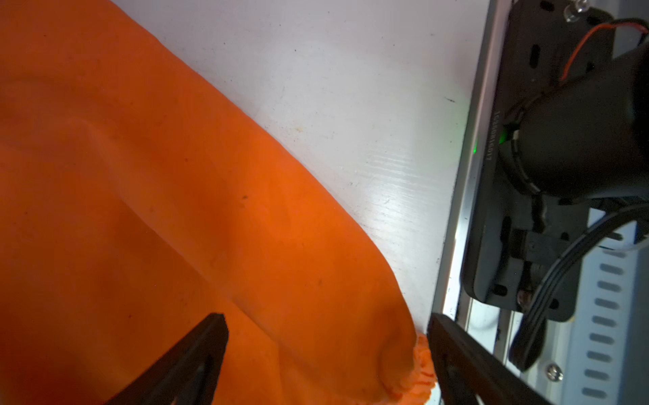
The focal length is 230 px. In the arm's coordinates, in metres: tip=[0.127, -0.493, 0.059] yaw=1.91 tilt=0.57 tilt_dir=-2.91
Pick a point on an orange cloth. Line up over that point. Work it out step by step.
Orange cloth: pixel (165, 218)
Spot straight below the gripper: (320, 294)
Error right in the picture ≈ -0.093 m
Error up in the picture ≈ 0.043 m
Picture right, in the arm's axes = (cos(yaw), sin(yaw)) = (cos(1.91), sin(1.91)) = (-0.333, 0.943)
Picture up, in the arm's axes = (-sin(yaw), cos(yaw)) = (-0.943, -0.333)
Move = error right × picture right + error up × picture up = -0.093 × (-0.333, 0.943) + 0.043 × (-0.943, -0.333) = (-0.010, -0.102) m
Target = tip + move = (0.127, -0.493) + (-0.010, -0.102) = (0.117, -0.595) m
Length of the move = √((-0.010)² + (-0.102)²) = 0.102 m
Lined up to begin with (within 0.02 m)? 0.102 ≥ 0.02, so no
